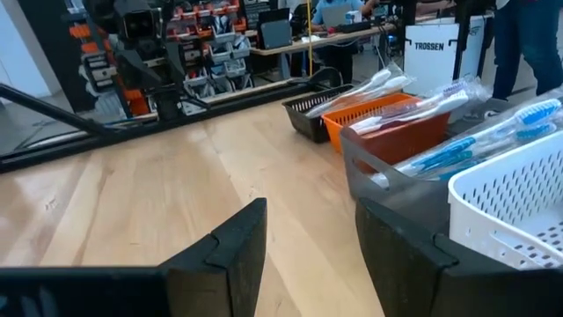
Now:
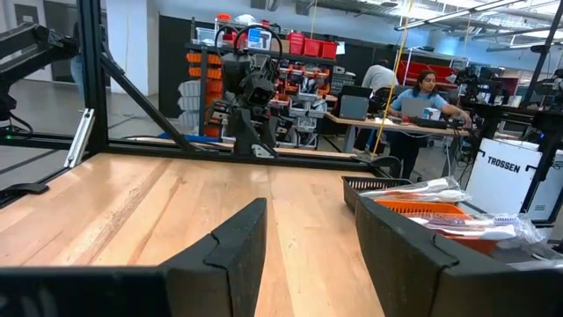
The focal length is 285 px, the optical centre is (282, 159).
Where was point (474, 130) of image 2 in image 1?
[396, 21]
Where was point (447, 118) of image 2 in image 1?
[369, 17]
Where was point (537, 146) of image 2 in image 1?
[453, 19]
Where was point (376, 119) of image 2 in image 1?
[303, 39]
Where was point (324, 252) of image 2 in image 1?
[287, 187]
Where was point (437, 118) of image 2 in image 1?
[360, 19]
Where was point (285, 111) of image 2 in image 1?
[209, 61]
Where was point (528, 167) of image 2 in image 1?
[450, 42]
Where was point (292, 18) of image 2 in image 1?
out of view
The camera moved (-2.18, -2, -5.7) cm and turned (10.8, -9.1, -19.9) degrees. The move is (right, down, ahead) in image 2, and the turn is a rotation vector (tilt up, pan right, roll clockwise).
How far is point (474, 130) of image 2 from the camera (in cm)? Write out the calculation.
In image 1: (396, 21)
Lens distortion: small
With the camera's turn undone = (396, 21) rotated by (-10.8, 9.1, 19.9) degrees = (477, 127)
Parallax in x = 477 - 474 = 3 px, too small to triangulate
Depth by eye ~ 245.2 cm
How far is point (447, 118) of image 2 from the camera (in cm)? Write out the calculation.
In image 1: (369, 17)
Lens distortion: small
With the camera's turn undone = (369, 17) rotated by (-10.8, 9.1, 19.9) degrees = (449, 115)
Parallax in y = 115 - 118 = -3 px, too small to triangulate
Depth by eye ~ 271.4 cm
